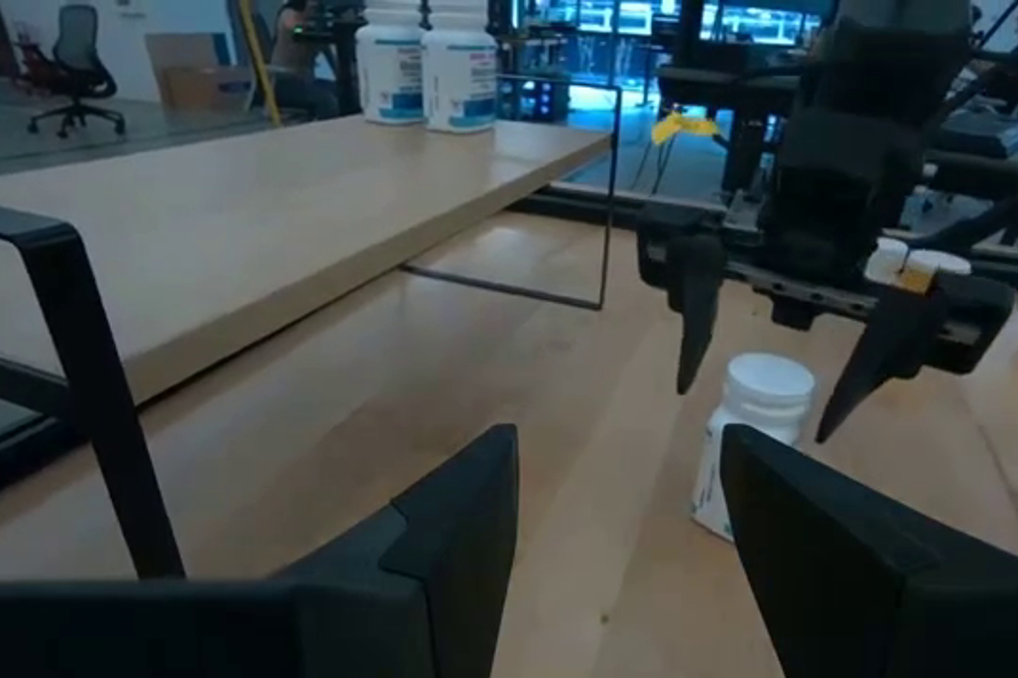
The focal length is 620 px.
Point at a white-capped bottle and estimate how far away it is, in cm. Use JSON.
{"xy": [456, 44], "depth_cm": 40.3}
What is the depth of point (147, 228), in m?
0.214
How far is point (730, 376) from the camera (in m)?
0.279
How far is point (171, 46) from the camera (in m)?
4.649
